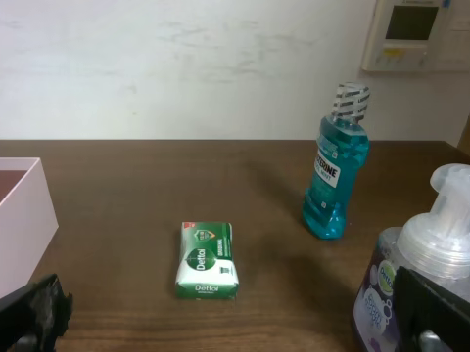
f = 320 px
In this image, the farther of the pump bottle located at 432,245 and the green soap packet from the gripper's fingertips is the green soap packet.
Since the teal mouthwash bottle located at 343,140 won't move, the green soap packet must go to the right in the image to meet it.
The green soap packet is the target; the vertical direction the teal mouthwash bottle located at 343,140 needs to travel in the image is down.
